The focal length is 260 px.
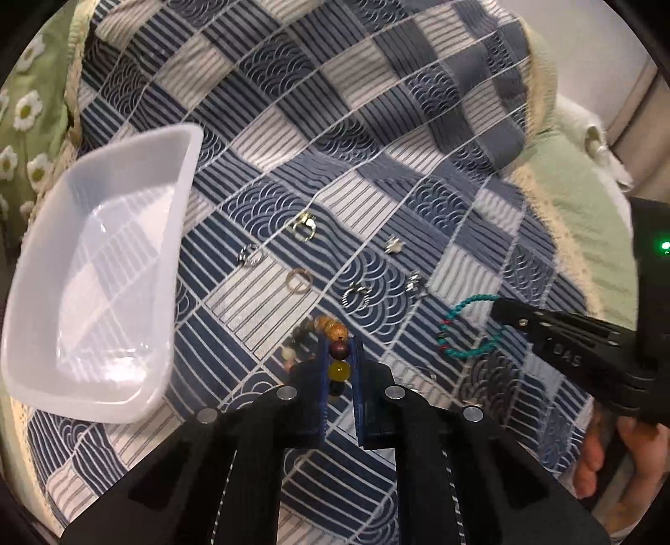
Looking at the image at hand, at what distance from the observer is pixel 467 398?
189mm

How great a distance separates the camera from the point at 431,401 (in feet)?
0.605

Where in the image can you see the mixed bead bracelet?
(333, 348)

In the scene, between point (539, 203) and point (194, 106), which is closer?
point (194, 106)

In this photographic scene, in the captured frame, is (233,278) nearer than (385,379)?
No

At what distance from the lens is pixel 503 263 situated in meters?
0.264

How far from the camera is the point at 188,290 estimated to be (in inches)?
7.81

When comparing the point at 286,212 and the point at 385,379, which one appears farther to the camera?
the point at 286,212

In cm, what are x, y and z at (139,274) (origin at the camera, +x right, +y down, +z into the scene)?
(-18.6, -0.3, 19.5)

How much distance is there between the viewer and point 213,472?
4.9 cm

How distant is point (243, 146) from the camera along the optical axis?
28.5cm

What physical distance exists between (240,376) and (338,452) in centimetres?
9.2

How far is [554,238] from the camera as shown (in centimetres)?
27.6

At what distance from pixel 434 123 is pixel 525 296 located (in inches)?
10.31

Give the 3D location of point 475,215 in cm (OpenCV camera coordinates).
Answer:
(18.4, -8.1, 29.2)

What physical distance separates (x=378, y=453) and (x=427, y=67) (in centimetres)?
43.0

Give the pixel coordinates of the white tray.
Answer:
(84,390)

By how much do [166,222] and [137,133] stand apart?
0.726ft

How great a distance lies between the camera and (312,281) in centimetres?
21.9
